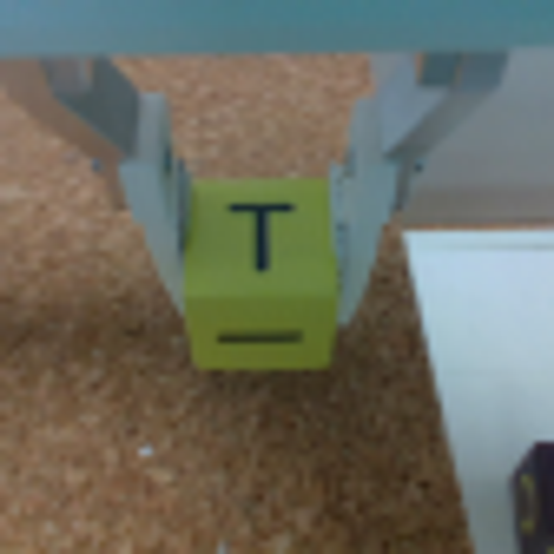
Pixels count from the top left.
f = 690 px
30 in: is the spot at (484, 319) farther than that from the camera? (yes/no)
No
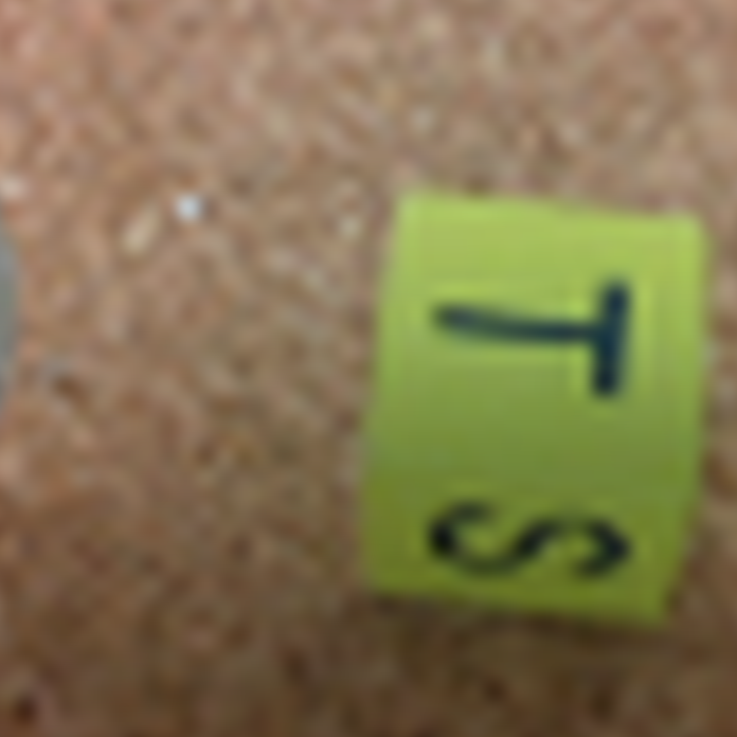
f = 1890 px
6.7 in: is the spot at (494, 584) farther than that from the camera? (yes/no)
Yes
